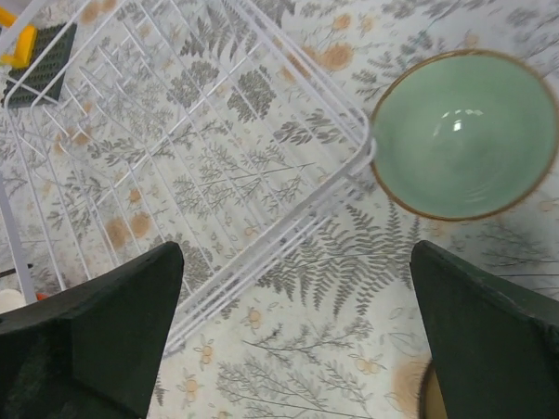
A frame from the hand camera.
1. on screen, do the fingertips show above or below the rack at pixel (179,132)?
below
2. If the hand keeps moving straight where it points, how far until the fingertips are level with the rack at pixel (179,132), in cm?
~27.3 cm
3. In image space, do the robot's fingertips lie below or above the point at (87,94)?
below
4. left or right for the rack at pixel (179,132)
left
